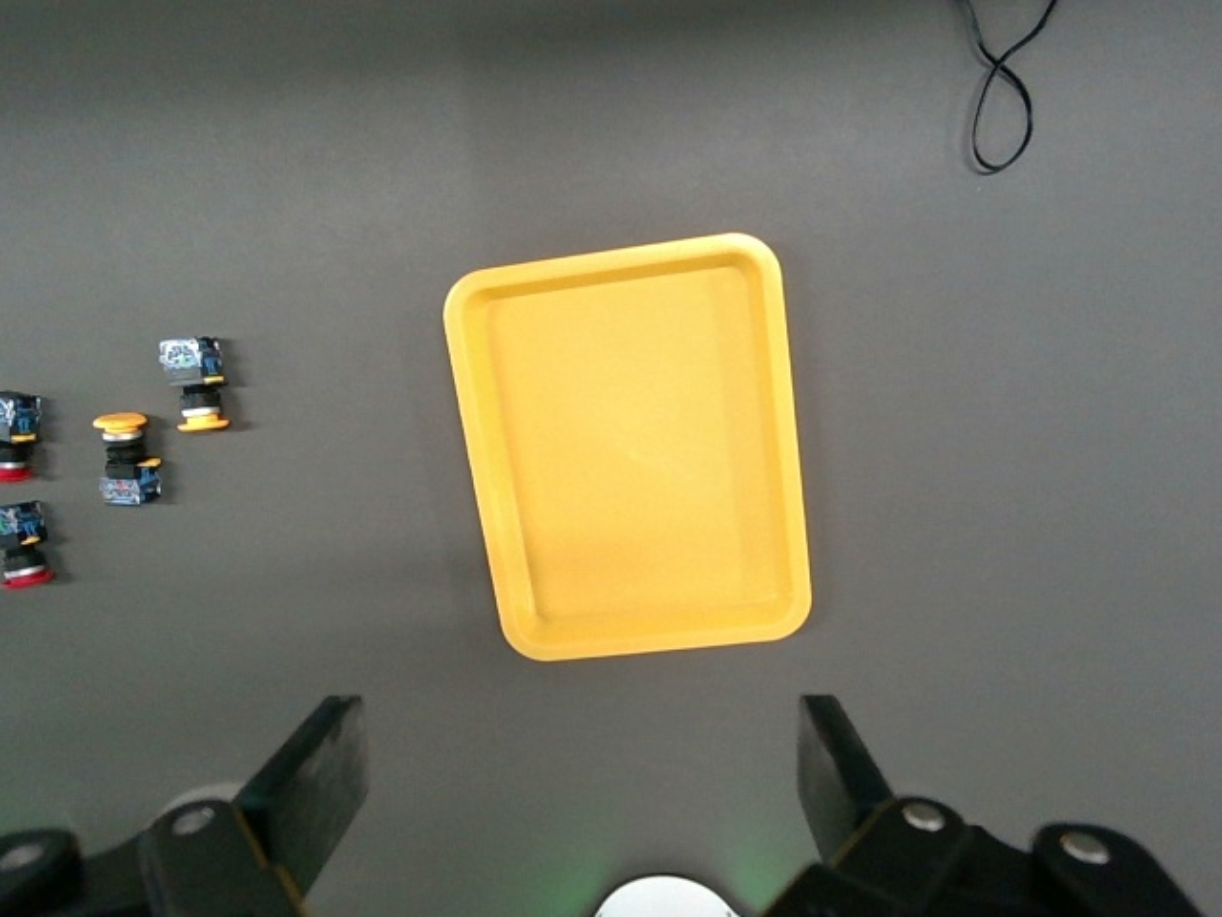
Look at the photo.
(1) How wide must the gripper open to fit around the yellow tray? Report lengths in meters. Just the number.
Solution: 0.263
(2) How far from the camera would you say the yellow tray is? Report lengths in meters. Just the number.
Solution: 0.610
